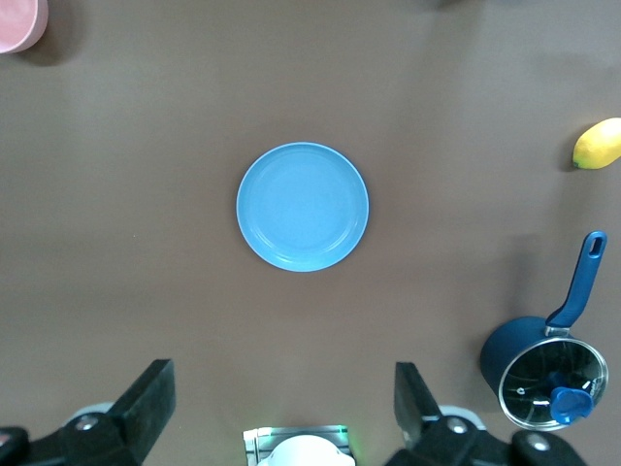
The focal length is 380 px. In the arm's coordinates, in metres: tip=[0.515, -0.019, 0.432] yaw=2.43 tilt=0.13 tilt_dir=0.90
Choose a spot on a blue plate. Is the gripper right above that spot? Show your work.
Blue plate: at (303, 198)
Going straight down, the gripper lands at: (301, 205)
Gap right in the image ≈ 0.003 m
Gap up in the image ≈ 0.010 m
Image right, in the arm's axes = (cos(yaw), sin(yaw)) = (cos(2.43), sin(2.43)) = (-0.757, 0.653)
Image up, in the arm's axes = (-sin(yaw), cos(yaw)) = (-0.653, -0.757)
Move = gap right · image right + gap up · image up = 0.003 · (-0.757, 0.653) + 0.010 · (-0.653, -0.757) = (-0.009, -0.006) m
Target = tip + move = (0.515, -0.019) + (-0.009, -0.006) = (0.506, -0.025) m
Length of the move = √((-0.009)² + (-0.006)²) = 0.011 m
Lined up (within 0.02 m)? 0.011 < 0.02, so yes
